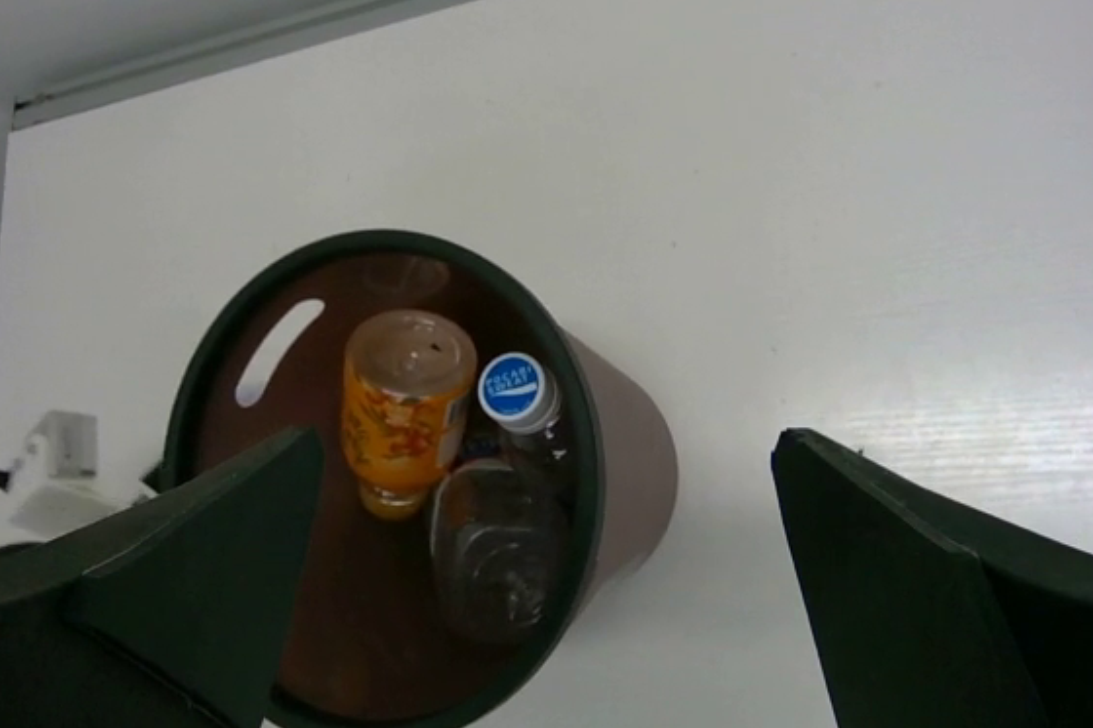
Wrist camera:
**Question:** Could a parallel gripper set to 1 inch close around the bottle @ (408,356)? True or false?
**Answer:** False

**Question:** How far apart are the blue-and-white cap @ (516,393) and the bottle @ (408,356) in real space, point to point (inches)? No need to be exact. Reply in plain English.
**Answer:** Straight line: 3 inches.

